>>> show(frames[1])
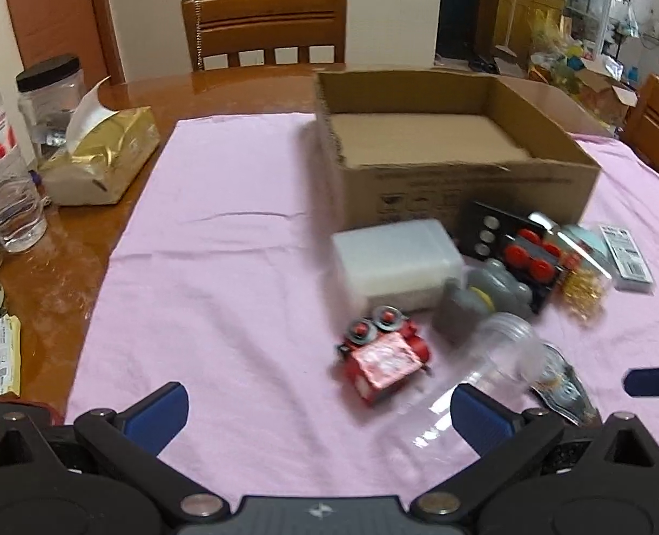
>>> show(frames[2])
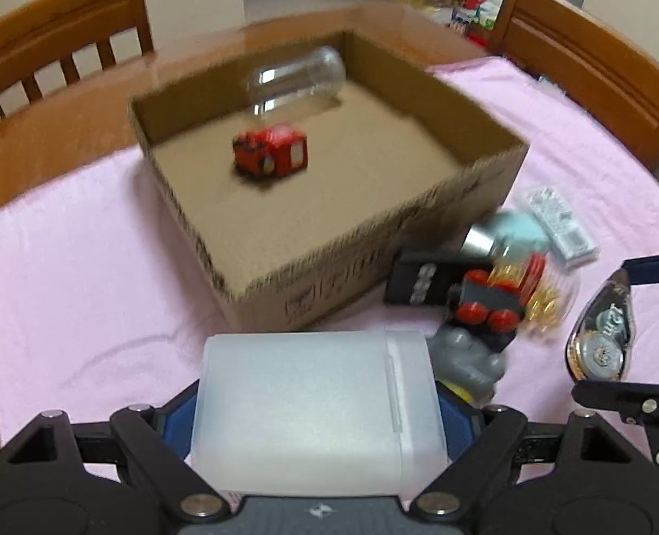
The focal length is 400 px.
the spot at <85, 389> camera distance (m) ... 0.23
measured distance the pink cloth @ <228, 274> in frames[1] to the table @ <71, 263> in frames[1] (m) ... 0.16
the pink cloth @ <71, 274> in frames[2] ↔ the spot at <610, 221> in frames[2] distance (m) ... 0.51
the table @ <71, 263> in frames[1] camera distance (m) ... 0.32
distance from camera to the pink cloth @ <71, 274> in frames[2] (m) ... 0.28
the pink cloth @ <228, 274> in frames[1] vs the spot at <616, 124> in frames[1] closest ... pink cloth @ <228, 274> in frames[1]
